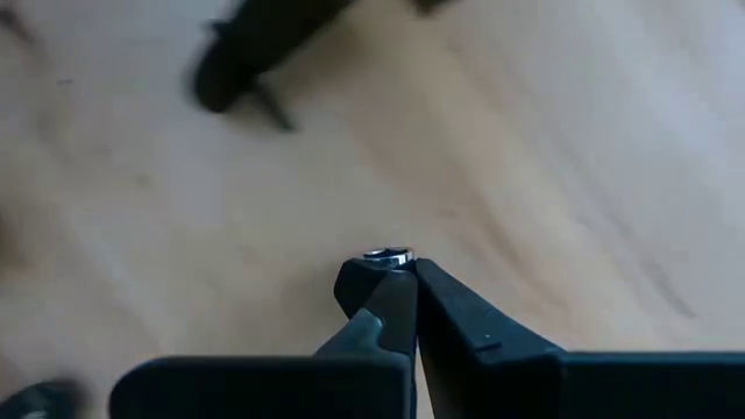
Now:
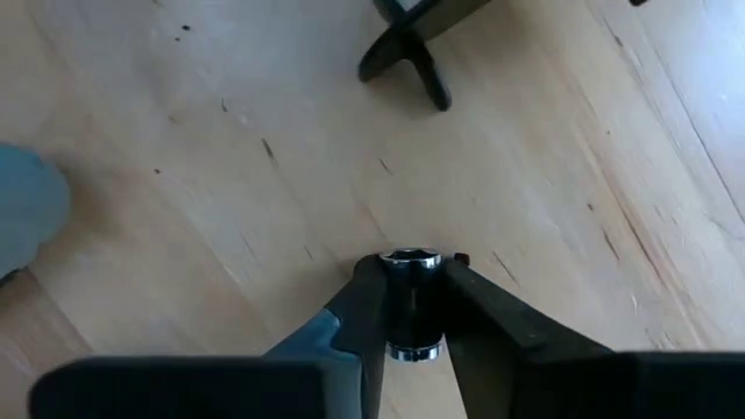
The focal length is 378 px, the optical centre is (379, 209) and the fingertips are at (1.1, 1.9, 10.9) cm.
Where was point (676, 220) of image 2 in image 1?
[542, 227]
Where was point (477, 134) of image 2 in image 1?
[326, 149]
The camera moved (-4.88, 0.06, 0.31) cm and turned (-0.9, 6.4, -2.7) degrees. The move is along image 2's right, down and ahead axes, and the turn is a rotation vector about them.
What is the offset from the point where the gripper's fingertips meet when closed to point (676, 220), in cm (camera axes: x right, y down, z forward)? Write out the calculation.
Same point in image 1: (542, 227)
Lens distortion: small
Corrected for the turn = (542, 227) rotated by (0.9, -6.4, 2.7) degrees = (493, 227)
Disparity in x = 493 − 676 = -183 px
Pixels from centre = 493 − 379 = 114 px
Depth = (focal length × move right − pixels from centre × move ahead) / disparity = (378 × (-4.88) − 114 × 0.31) / (-183) = (-1844.64 − 35.34) / (-183) = -1879.98 / (-183) = 10.3 cm
Right of the camera = (x − centre x) × depth / focal length = (676 − 379) × 10.3 / 378 = 8.1 cm
Down from the camera = (y − centre y) × depth / focal length = (220 − 209) × 10.3 / 378 = 0.3 cm
From the fingertips = (right, down, depth) − fingertips = (8.1, 0.3, 10.3) − (1.1, 1.9, 10.9) = (7.0, -1.6, -0.6) cm
Would closing now pinch that exact spot? no
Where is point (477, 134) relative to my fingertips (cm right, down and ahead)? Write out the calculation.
Same point in image 1: (326, 149)
Lens distortion: small
Corrected for the turn = (326, 149) rotated by (0.9, -6.4, 2.7) degrees = (285, 138)
Disparity in x = 285 − 477 = -192 px
Pixels from centre = 285 − 379 = -94 px
Depth = (focal length × move right − pixels from centre × move ahead) / disparity = (378 × (-4.88) − (-94) × 0.31) / (-192) = (-1844.64 − (-29.14)) / (-192) = -1815.5 / (-192) = 9.5 cm
Right of the camera = (x − centre x) × depth / focal length = (477 − 379) × 9.5 / 378 = 2.5 cm
Down from the camera = (y − centre y) × depth / focal length = (134 − 209) × 9.5 / 378 = -1.9 cm
From the fingertips = (right, down, depth) − fingertips = (2.5, -1.9, 9.5) − (1.1, 1.9, 10.9) = (1.4, -3.8, -1.4) cm
Would closing now pinch that exact spot? no
